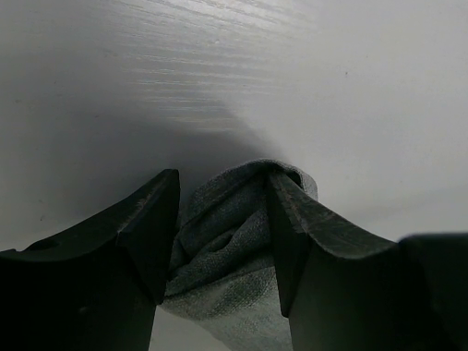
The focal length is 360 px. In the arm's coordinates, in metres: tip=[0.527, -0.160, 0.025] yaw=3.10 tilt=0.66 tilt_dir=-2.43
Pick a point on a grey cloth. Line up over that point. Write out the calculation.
Grey cloth: pixel (221, 285)
Where the gripper would land: (212, 164)
Error right in the image ~ -0.015 m (as if seen from straight overhead; perspective puts the point's pixel right of the landing spot)
Error up in the image ~ -0.033 m
Image right, in the arm's axes = (cos(yaw), sin(yaw)) = (cos(3.10), sin(3.10)) = (-0.999, 0.042)
Image up, in the arm's axes = (-sin(yaw), cos(yaw)) = (-0.042, -0.999)
Move = error right * image right + error up * image up = -0.015 * (-0.999, 0.042) + (-0.033) * (-0.042, -0.999) = (0.016, 0.032) m
Goal = tip + move = (0.527, -0.160) + (0.016, 0.032) = (0.543, -0.128) m
Distance to move = sqrt(0.016**2 + 0.032**2) = 0.036 m
Lined up before the move (within 0.02 m)? 0.036 >= 0.02, so no
